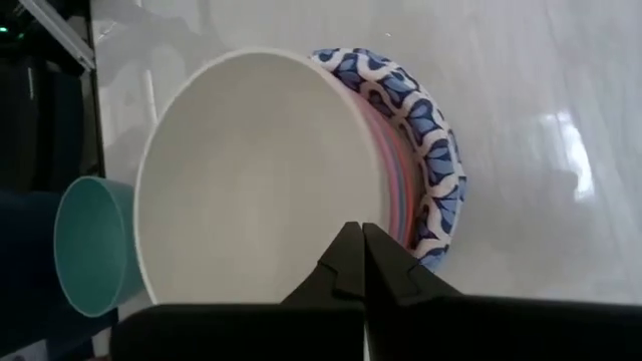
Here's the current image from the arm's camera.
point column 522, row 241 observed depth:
21.7 cm
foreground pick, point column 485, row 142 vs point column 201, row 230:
point column 201, row 230
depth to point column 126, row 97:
44.7 cm
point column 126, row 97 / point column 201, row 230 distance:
35.6 cm
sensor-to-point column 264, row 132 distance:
19.0 cm
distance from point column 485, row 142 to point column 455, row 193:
6.8 cm
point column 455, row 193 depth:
18.3 cm
